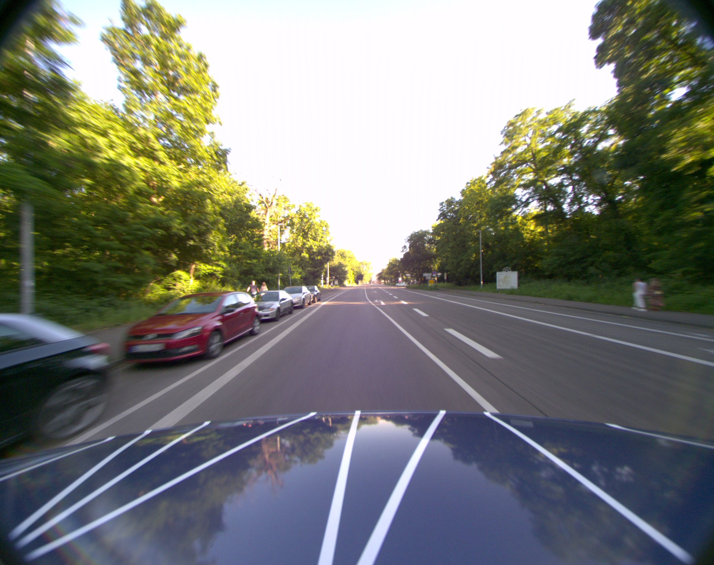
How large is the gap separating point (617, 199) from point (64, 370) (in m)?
34.3

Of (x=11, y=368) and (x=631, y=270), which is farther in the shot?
(x=631, y=270)

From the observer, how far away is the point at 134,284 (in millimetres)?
11344

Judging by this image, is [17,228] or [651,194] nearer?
[17,228]

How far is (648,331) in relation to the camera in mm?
8280

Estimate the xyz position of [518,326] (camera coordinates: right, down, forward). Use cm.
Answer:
(578, 148, 903)

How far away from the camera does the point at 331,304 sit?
19.4 meters

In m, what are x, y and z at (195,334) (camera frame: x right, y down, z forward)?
(-3.23, 0.98, 4.98)

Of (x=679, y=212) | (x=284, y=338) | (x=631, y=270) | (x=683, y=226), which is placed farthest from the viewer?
(x=631, y=270)

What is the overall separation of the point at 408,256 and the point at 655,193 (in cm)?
3710

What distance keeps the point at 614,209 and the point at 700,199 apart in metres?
10.8

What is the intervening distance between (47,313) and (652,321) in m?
21.6

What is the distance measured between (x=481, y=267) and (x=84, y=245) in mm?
40968

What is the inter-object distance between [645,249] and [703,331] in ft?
57.4

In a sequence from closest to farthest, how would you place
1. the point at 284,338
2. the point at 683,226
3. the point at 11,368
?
the point at 11,368
the point at 284,338
the point at 683,226

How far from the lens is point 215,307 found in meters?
7.22

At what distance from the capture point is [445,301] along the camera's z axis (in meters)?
19.8

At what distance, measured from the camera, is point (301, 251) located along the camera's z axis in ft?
178

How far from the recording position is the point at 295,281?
37546 millimetres

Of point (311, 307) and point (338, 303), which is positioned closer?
point (311, 307)

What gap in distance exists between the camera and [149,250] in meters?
12.0

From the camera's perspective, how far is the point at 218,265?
1843cm

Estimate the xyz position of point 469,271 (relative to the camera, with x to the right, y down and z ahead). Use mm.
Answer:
(19969, -2560, 44990)
